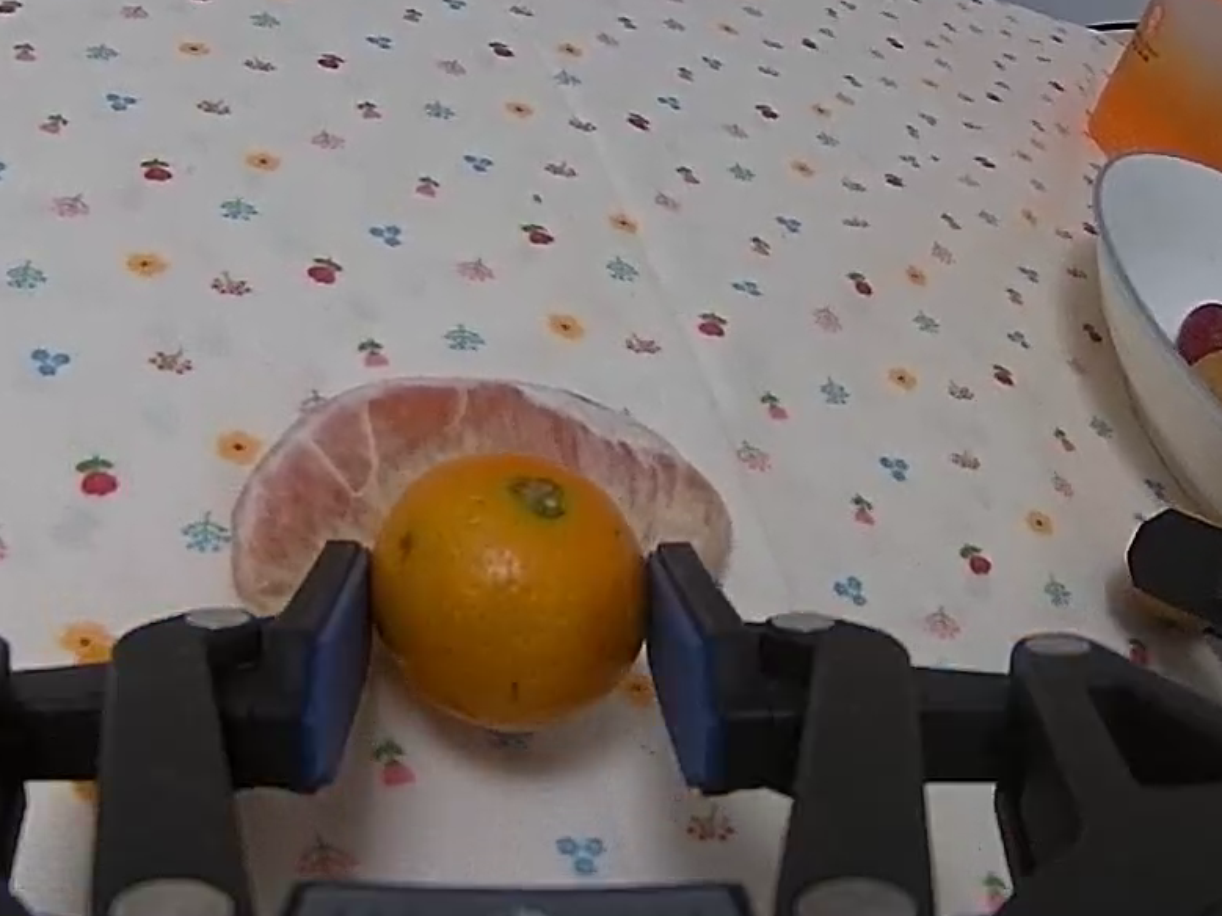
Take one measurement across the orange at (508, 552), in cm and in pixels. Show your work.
Actual span ≈ 3.5 cm
Edge pixels: (508, 455), (508, 730)
Apparent span = 730 − 455 = 275 px
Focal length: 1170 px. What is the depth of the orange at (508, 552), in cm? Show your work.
Distance = focal length × actual span / apparent span = 1170 × 3.5 / 275 = 14.9 cm
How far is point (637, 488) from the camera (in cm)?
19.7
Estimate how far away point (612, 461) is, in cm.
19.8
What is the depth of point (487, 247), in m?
0.259
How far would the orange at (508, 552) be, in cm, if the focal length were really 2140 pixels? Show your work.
Distance = focal length × actual span / apparent span = 2140 × 3.5 / 275 = 27.2 cm
